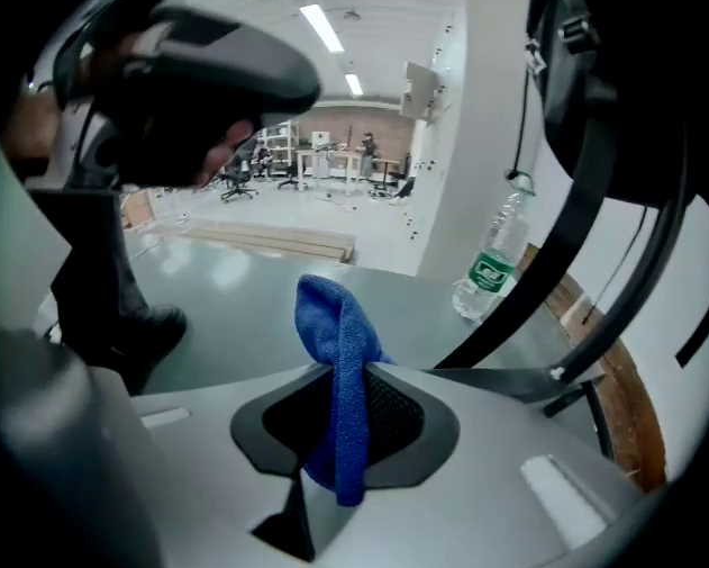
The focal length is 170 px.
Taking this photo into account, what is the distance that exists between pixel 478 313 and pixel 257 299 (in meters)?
0.532

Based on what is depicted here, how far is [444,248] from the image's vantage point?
2.735ft

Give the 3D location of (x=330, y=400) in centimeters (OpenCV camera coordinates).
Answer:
(-1.4, 7.2, 9.2)

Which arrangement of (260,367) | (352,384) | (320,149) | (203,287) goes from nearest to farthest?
(352,384)
(260,367)
(203,287)
(320,149)

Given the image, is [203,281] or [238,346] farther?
[203,281]

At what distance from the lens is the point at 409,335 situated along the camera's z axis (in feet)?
1.085

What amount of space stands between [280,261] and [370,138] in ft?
15.960

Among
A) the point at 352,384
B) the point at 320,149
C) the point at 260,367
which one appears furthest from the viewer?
the point at 320,149

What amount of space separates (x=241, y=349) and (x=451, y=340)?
427 millimetres

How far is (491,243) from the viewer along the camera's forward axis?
0.915 feet

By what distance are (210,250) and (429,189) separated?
1135mm

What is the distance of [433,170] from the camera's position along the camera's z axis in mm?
816

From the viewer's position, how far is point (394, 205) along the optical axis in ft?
8.482

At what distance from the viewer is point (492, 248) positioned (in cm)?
27.7

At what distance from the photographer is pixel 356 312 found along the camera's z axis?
111mm

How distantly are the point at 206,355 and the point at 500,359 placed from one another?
2.009 feet

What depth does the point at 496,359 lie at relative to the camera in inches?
11.28

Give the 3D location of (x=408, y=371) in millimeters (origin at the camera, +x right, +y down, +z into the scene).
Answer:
(31, 50, 88)

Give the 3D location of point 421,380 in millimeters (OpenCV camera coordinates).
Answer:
(34, 49, 76)

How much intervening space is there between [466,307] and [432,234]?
1.840 ft

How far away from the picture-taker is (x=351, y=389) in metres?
0.091

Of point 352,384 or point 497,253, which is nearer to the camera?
point 352,384

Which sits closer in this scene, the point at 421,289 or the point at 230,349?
the point at 230,349
